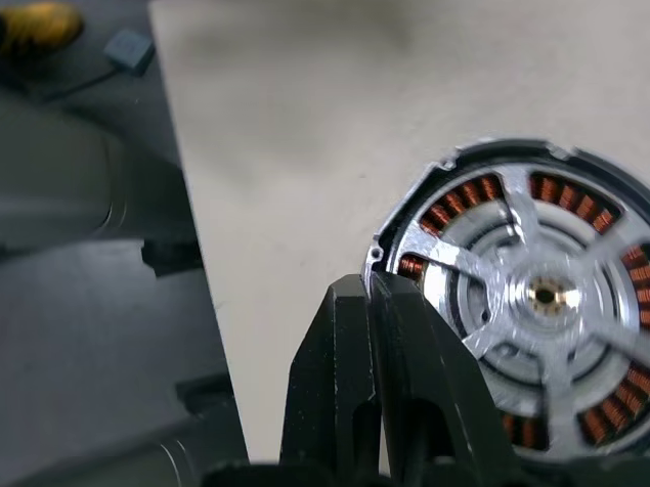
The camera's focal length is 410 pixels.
Estimate, in the real 3D scene, the distance from the spot at (x=109, y=283) to the spot at (x=232, y=322).
Options: 21.3 in | 14.4 in | 31.6 in
31.6 in
Give the depth of the spot at (x=537, y=68) relative to the camera.
Options: 6.5 in | 3.9 in
6.5 in
How far do you reckon the spot at (x=232, y=261) is from the spot at (x=536, y=20)?
Options: 1.8 in | 3.3 in | 6.4 in
6.4 in
From where the camera sits, does the spot at (x=109, y=283) lie nearer than the spot at (x=249, y=173)?
Options: No | Yes
No
The spot at (x=232, y=322) is how far from the camera?
Options: 10.7 in | 5.5 in
5.5 in
Between the spot at (x=308, y=402) and the spot at (x=249, y=173), what's the distance?
Options: 8.8 in | 4.1 in
4.1 in
Looking at this photo, what's the depth of the spot at (x=232, y=261)?
Options: 5.6 in | 3.0 in | 1.6 in | 10.5 in
5.6 in
